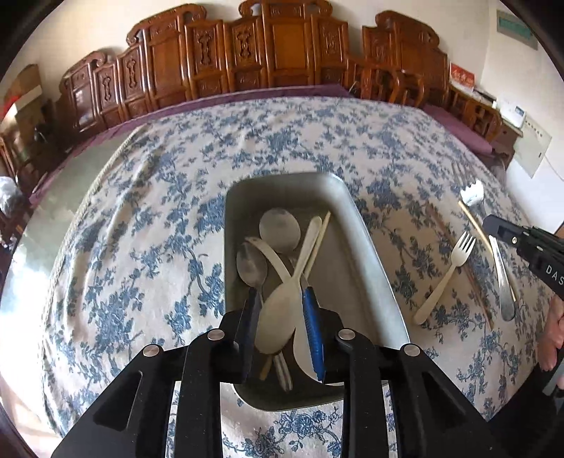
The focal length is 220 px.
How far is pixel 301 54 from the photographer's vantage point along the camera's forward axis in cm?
87.3

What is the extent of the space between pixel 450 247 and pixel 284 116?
17.06 inches

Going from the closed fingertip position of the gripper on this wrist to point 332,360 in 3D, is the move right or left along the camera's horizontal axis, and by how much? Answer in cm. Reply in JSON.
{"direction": "right", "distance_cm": 1.9}

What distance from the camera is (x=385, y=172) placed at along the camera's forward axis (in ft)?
1.03

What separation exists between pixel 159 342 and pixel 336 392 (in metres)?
0.17

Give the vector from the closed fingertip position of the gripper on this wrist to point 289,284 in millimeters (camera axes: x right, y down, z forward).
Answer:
(7, 3, 50)

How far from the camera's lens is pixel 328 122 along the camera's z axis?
430mm

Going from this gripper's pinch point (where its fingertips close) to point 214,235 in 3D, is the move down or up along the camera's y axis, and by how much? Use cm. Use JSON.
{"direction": "up", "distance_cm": 4.0}

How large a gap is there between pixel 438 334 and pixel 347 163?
0.28 metres

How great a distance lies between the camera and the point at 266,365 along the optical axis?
159mm

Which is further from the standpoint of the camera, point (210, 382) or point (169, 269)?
point (169, 269)

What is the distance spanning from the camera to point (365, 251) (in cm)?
18.1

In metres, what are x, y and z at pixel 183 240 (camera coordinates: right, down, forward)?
(-0.119, 0.001, 0.244)

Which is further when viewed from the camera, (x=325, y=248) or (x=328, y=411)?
(x=325, y=248)

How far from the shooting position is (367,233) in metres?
0.17

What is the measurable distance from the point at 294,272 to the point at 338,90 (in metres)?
1.15

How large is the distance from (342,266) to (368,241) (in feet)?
0.17

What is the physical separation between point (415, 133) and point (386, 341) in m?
0.52

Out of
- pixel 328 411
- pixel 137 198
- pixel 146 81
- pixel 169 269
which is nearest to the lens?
pixel 328 411

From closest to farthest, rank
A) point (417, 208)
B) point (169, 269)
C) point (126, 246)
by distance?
1. point (169, 269)
2. point (126, 246)
3. point (417, 208)

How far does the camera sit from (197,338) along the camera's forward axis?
7.3 centimetres

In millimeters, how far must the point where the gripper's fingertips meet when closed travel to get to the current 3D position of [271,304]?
43

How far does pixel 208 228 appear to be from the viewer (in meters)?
0.25

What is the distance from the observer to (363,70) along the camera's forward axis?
764 mm

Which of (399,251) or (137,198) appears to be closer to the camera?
(399,251)

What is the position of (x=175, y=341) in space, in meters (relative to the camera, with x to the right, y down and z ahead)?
(-0.102, 0.098, 0.173)

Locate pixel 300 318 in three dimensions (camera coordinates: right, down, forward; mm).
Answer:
(15, 64, 168)
